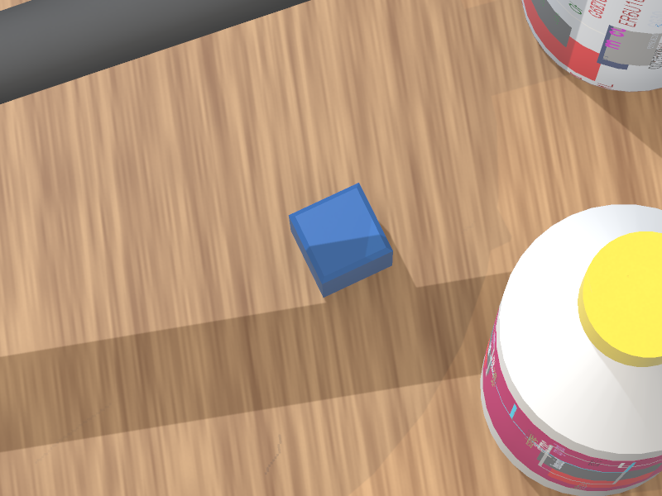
lens-to-cube at (341, 240) distance	63.3 centimeters
lens-to-point at (280, 309) distance	65.2 centimeters
lens-to-point at (646, 398) distance	53.2 centimeters
lens-to-point at (553, 293) distance	53.7 centimeters
lens-to-point at (439, 417) distance	64.4 centimeters
lens-to-point at (251, 450) distance	64.3 centimeters
sensor-to-point at (486, 327) distance	65.0 centimeters
spatial distance the point at (439, 417) to the cube at (341, 240)	6.0 centimeters
